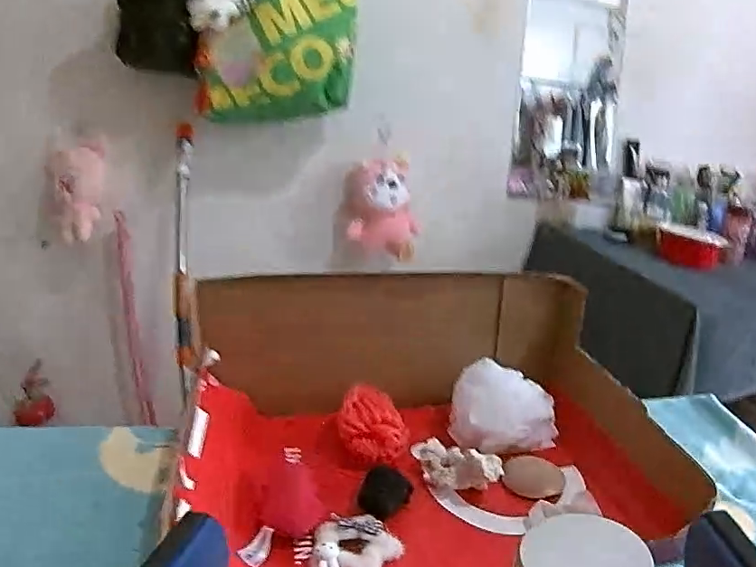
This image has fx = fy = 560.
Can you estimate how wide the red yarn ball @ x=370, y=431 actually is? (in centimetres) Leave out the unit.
7
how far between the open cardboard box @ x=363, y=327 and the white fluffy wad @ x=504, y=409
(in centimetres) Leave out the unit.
15
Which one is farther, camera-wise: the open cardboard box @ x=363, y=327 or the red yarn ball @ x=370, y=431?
open cardboard box
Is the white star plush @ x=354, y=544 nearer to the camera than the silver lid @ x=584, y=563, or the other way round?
silver lid
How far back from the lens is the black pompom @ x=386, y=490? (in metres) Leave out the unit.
0.38
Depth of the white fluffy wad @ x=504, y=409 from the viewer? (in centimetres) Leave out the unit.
47
